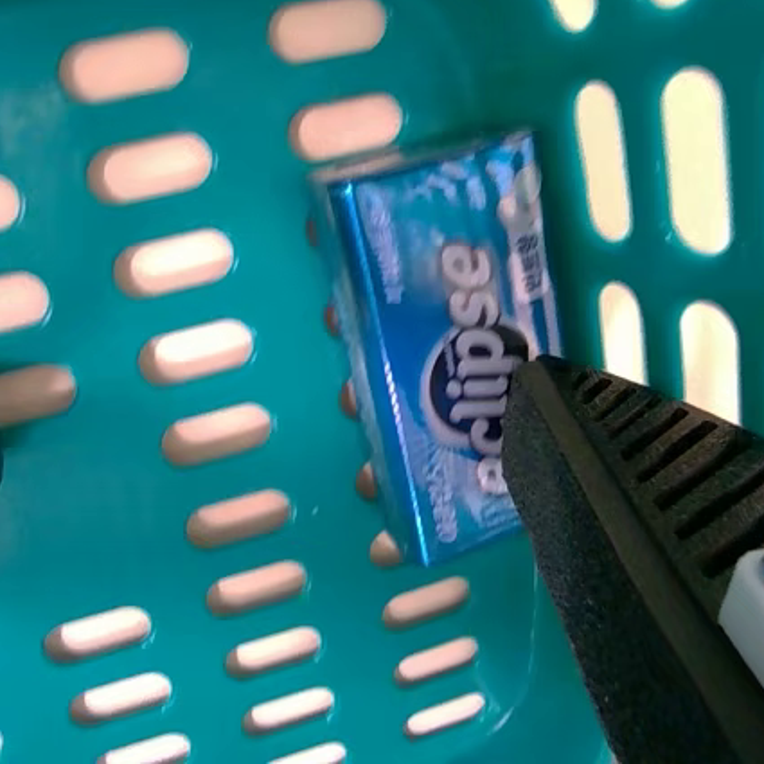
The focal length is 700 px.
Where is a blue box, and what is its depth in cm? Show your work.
Location: (443, 324)
Edge pixels: (352, 367), (560, 335)
Span in pixels = √((560 - 352)² + (367 - 335)²) = 210 px
Real span ≈ 3.9 cm
Depth = focal length · real span / span in pixels = 700 · 3.9 / 210 = 13.0 cm
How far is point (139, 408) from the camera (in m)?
0.141
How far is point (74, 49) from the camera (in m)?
0.123
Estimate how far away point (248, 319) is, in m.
0.141
